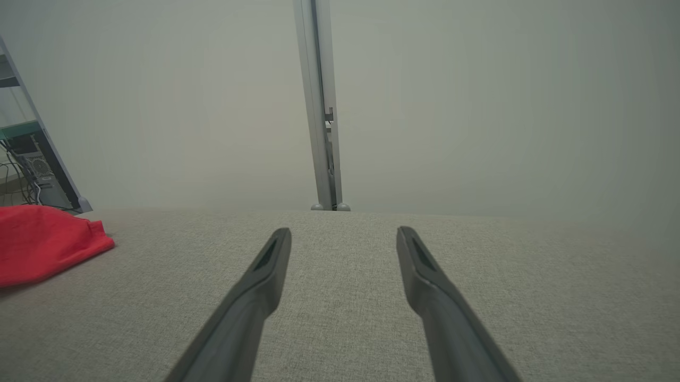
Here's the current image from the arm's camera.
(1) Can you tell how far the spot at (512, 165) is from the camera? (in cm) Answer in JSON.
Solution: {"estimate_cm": 58.7}
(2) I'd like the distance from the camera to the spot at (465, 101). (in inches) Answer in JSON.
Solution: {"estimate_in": 21.9}
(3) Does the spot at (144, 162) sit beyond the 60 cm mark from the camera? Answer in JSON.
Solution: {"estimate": true}
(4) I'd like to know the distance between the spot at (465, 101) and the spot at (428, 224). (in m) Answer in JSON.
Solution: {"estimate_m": 0.331}
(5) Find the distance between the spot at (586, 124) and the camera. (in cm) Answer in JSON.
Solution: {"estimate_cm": 51.9}
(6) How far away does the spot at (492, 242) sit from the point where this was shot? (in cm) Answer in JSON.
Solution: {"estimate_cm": 33.5}
